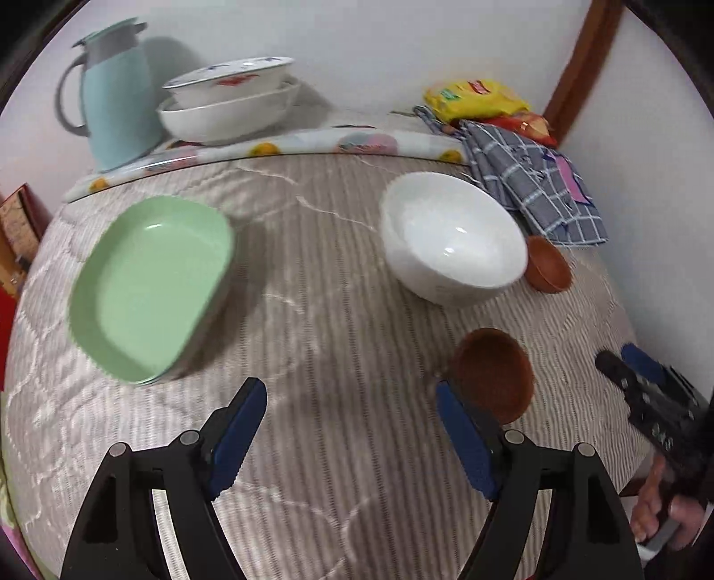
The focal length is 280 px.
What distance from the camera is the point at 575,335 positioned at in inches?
9.32

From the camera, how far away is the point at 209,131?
23.2 cm

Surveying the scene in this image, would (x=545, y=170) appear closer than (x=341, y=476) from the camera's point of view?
No

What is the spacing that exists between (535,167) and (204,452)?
1.542ft

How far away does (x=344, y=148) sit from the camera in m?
0.289

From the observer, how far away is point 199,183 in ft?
0.820

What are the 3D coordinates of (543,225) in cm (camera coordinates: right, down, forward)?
(21.8, -9.8, 24.8)

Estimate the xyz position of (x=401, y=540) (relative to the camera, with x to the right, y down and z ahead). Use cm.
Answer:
(3.3, 15.5, 13.4)

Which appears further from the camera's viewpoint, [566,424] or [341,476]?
[566,424]

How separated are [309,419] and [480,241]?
0.201 metres

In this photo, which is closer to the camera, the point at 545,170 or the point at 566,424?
the point at 566,424

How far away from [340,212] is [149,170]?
0.834ft

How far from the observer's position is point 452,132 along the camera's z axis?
34.8cm

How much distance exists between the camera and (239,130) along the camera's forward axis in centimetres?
25.0

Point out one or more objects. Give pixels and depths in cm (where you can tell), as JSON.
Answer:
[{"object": "pale blue jug", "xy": [114, 94]}, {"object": "large white bowl", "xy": [453, 234], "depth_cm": 23.3}, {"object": "striped table cover", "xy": [339, 339], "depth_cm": 19.5}, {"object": "green rectangular dish", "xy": [152, 286], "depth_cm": 17.4}]

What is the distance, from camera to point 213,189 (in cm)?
24.7

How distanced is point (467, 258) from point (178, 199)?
252 millimetres

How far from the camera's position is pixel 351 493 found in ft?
0.484
